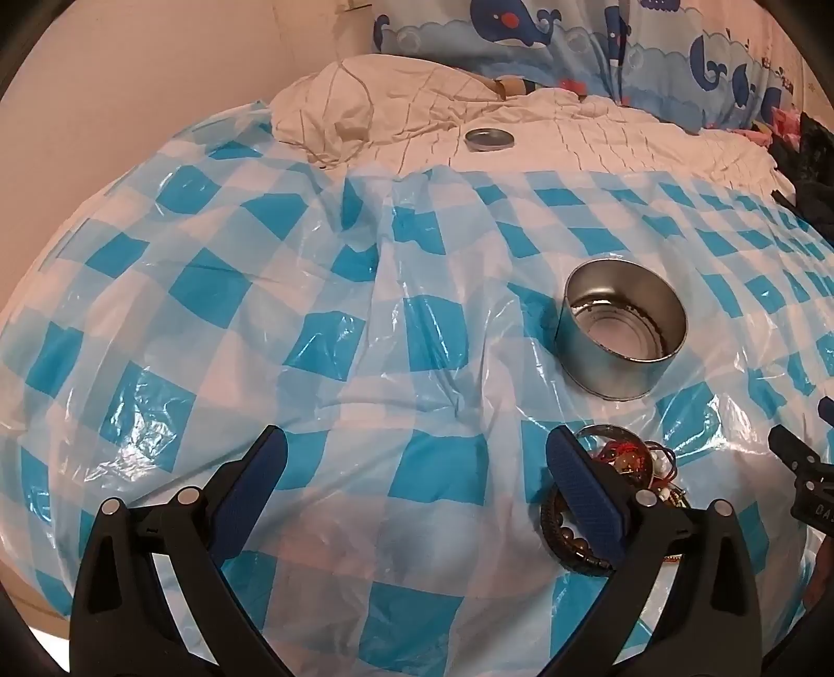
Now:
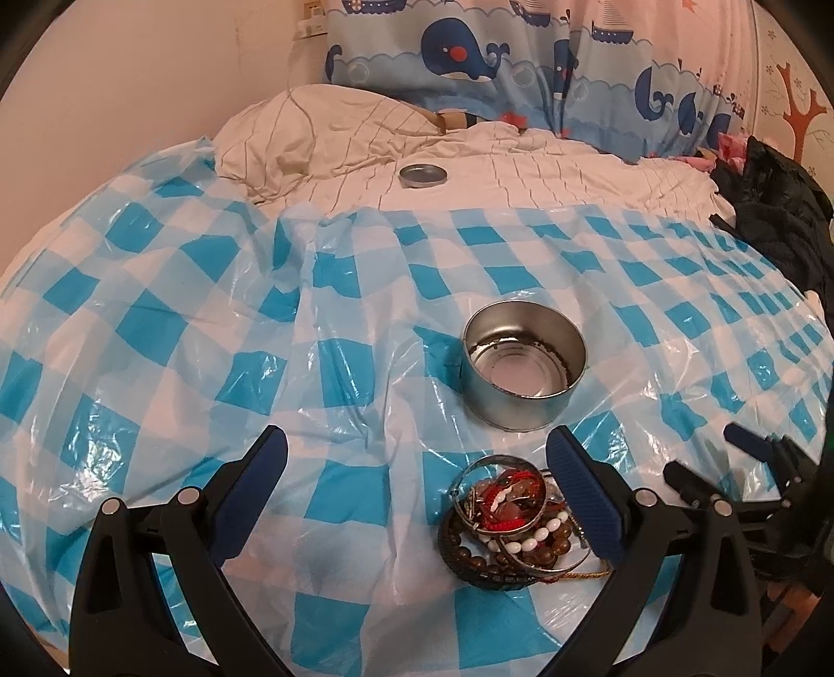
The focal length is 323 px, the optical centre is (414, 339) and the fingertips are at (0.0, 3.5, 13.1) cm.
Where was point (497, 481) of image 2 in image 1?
[601, 454]
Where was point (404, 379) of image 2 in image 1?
[502, 340]
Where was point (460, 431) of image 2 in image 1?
[559, 398]
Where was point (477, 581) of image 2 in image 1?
[581, 567]
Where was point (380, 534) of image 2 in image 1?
[476, 515]
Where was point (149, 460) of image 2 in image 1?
[205, 432]
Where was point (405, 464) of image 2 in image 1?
[506, 435]
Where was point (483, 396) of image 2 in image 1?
[585, 360]
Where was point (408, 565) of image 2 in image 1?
[509, 551]
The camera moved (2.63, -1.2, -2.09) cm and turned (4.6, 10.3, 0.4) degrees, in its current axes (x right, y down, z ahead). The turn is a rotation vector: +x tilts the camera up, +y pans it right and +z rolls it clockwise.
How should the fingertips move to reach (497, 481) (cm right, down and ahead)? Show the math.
Same point in image 1: (601, 454)
Lens distortion: too large to triangulate
Estimated depth ≈ 18.3 cm
Right of the camera ≈ 5.2 cm
Down from the camera ≈ 8.9 cm
From the fingertips = (right, down, depth) - fingertips = (5.2, 8.9, 18.3) - (0.0, 3.5, 13.1) = (5.2, 5.4, 5.2) cm
Would the fingertips close on that exact spot? no
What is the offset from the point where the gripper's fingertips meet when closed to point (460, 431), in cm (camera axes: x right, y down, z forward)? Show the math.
Same point in image 1: (559, 398)
Lens distortion: too large to triangulate
Estimated depth ≈ 22.1 cm
Right of the camera ≈ 3.3 cm
Down from the camera ≈ 6.5 cm
From the fingertips = (right, down, depth) - fingertips = (3.3, 6.5, 22.1) - (0.0, 3.5, 13.1) = (3.3, 3.0, 9.0) cm
Would the fingertips close on that exact spot? no
